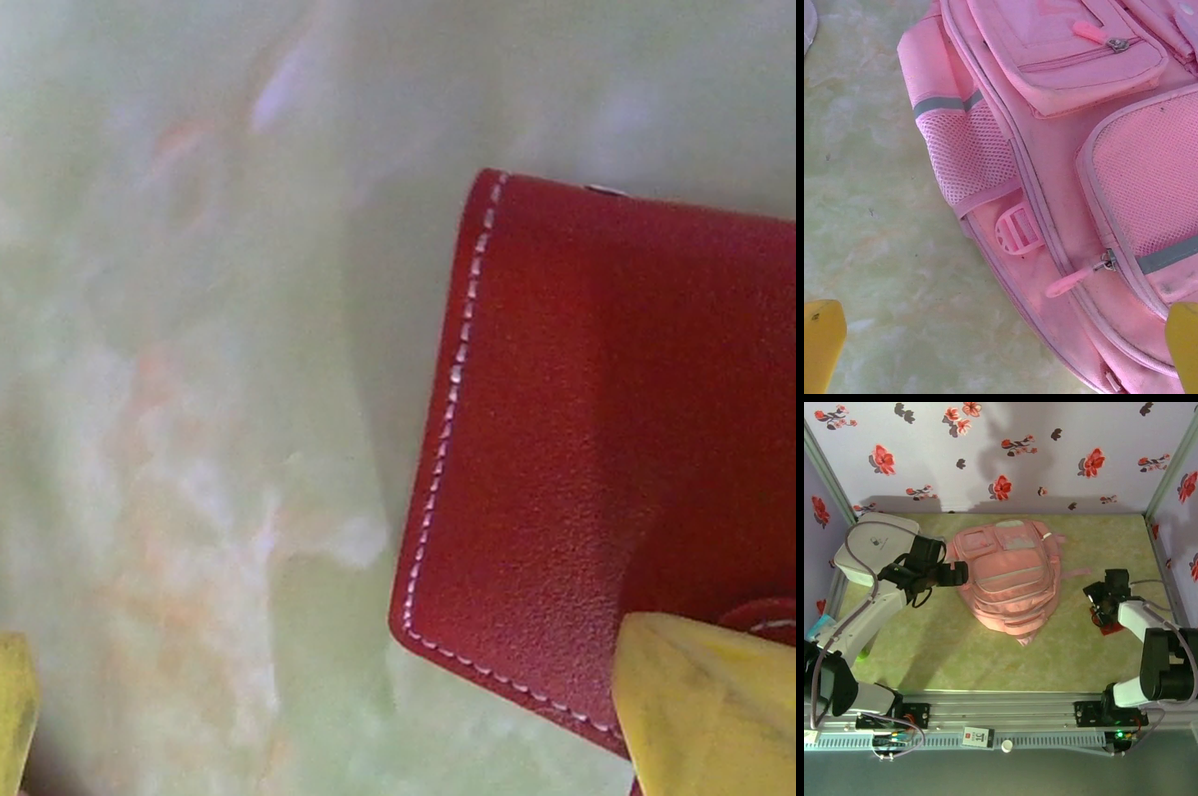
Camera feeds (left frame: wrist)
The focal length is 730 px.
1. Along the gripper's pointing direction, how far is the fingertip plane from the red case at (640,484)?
Along the tool axis, the red case at (640,484) sits beyond the tool tip by 1.1 cm.
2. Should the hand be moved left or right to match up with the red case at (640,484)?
With respect to the fingers, the red case at (640,484) is located on the right.
